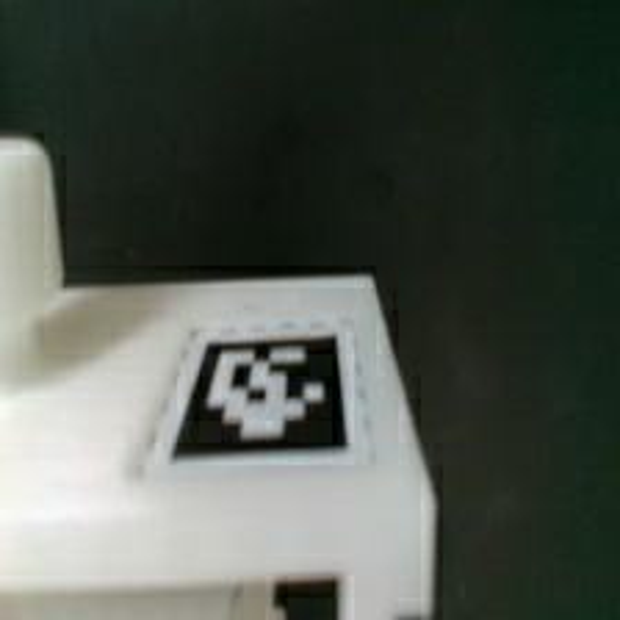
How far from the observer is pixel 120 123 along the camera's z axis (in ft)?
0.41

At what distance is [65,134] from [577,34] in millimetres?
144

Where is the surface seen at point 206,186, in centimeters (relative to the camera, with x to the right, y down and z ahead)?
(-3.2, -1.9, 12.8)

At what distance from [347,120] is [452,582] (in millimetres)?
98

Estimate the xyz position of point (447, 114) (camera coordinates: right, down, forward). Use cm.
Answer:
(3.8, -3.0, 12.4)

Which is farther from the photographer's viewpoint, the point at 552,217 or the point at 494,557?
the point at 494,557

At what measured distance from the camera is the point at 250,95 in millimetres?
123

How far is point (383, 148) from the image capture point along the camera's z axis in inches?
4.96

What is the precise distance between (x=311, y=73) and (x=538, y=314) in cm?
8.1

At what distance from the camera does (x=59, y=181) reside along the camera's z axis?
0.13 meters

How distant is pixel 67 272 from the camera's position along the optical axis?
0.432 feet

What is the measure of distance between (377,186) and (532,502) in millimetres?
82

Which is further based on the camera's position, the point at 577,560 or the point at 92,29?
the point at 577,560

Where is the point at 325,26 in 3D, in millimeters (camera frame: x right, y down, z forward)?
(3, -43, 120)

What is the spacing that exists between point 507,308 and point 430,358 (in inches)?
0.98

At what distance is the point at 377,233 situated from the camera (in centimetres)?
13.1

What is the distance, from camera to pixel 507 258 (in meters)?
0.13

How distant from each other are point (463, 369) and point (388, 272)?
31mm

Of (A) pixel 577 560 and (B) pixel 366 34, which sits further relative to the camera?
(A) pixel 577 560

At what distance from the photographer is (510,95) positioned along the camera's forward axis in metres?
0.12

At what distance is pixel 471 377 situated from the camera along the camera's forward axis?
14.0 centimetres
